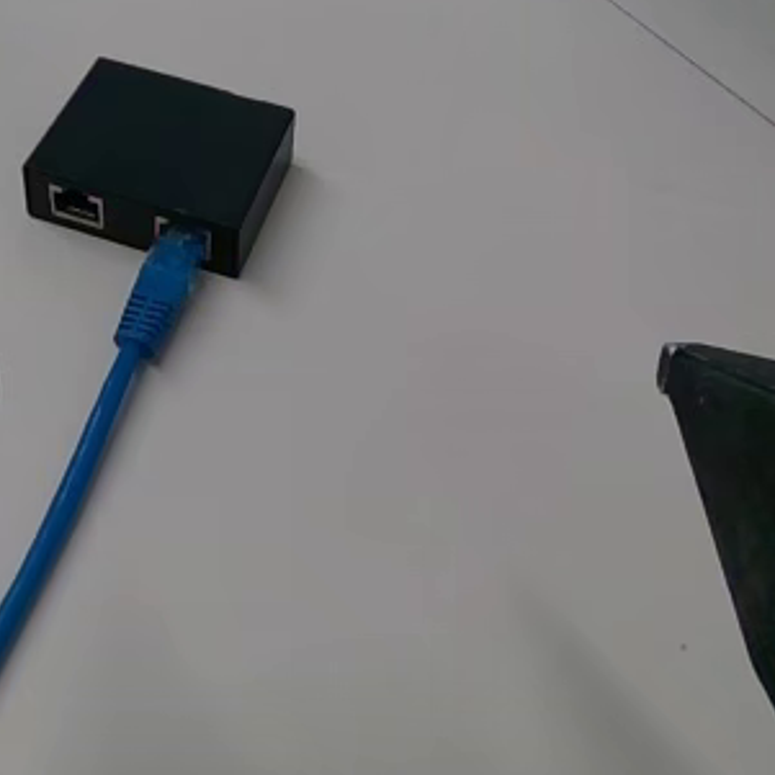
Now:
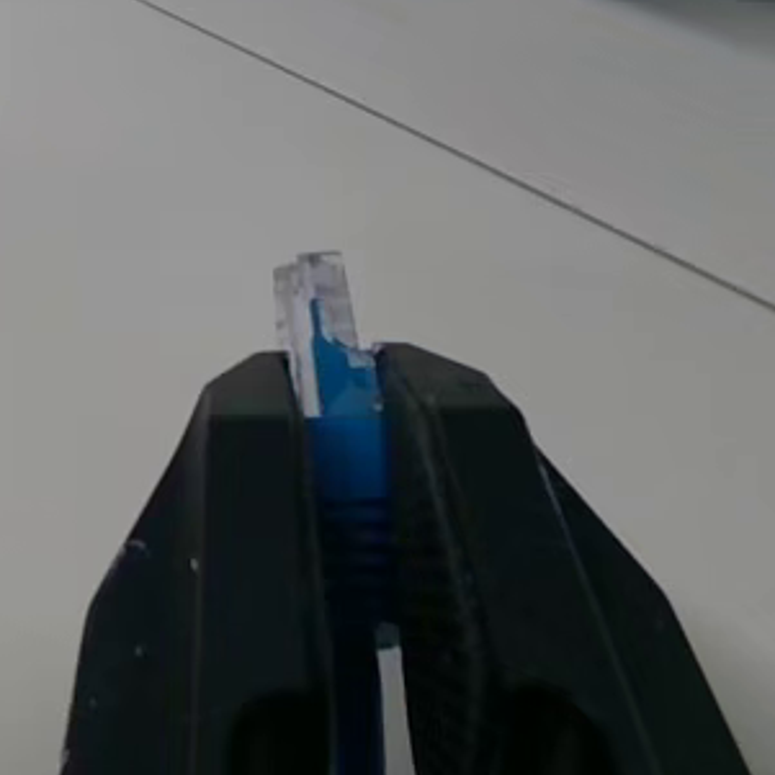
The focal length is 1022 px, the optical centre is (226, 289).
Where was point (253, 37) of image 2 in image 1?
[702, 68]
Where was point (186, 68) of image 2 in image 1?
[656, 73]
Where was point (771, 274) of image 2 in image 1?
out of view
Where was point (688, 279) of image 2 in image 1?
out of view
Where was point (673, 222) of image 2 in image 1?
out of view
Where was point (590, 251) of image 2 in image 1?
out of view
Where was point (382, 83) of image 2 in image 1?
out of view
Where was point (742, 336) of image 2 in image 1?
out of view
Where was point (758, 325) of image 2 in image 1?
out of view
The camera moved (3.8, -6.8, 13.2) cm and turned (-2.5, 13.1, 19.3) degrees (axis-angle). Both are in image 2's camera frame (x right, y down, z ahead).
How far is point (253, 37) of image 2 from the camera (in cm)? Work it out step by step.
Same point in image 1: (702, 68)
Lens distortion: small
Corrected for the turn = (702, 68) rotated by (2.5, -13.1, -19.3) degrees = (350, -63)
Disparity in y = -63 - 37 = -100 px
Pixels from centre = -63 - 289 = -352 px
Depth = (focal length * move down - pixels from centre * move ahead) / disparity = (1022 * (-6.8) - (-352) * 13.2) / (-100) = (-6949.6 - (-4646.4)) / (-100) = -2303.2 / (-100) = 23.0 cm
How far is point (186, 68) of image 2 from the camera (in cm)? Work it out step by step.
Same point in image 1: (656, 73)
Lens distortion: small
Corrected for the turn = (656, 73) rotated by (2.5, -13.1, -19.3) degrees = (313, -47)
Disparity in x = 313 - 186 = 127 px
Pixels from centre = 313 - 226 = 87 px
Depth = (focal length * move right - pixels from centre * move ahead) / disparity = (1022 * 3.8 - 87 * 13.2) / 127 = (3883.6 - 1148.4) / 127 = 2735.2 / 127 = 21.5 cm
